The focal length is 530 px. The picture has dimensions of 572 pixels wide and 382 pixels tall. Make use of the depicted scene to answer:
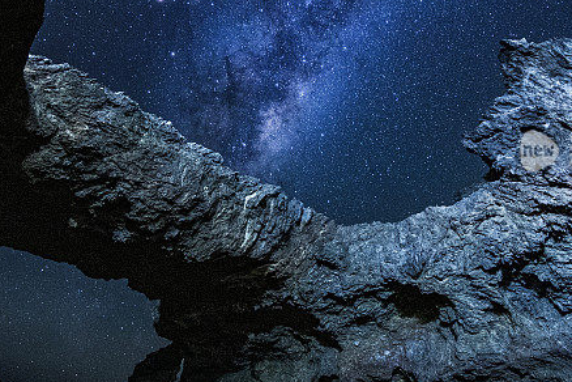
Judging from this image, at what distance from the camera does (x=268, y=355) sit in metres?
5.67

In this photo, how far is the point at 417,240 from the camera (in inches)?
217

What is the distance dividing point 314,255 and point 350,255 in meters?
0.38

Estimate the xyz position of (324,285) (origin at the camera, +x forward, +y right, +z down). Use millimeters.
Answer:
(5459, 388, 946)

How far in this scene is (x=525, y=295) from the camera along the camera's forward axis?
16.9 feet

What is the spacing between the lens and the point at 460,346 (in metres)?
5.01

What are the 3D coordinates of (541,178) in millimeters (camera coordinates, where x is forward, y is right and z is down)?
(5473, 2631, -138)

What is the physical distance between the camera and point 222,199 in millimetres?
5575

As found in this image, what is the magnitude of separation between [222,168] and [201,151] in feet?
0.97

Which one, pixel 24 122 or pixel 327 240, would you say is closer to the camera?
pixel 24 122

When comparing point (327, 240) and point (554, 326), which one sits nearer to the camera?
point (554, 326)

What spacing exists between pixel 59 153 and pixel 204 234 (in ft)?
5.20

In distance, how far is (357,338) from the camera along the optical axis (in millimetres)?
5347

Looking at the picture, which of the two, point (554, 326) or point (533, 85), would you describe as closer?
point (554, 326)

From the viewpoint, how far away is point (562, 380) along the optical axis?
14.7 ft

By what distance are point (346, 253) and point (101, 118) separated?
2.88 meters

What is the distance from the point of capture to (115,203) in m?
5.16

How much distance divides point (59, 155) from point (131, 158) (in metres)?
0.66

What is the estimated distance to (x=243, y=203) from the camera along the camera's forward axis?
565cm

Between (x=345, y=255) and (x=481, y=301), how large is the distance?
1374mm

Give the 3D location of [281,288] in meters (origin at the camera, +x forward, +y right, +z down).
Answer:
(5.53, -0.05, 0.98)
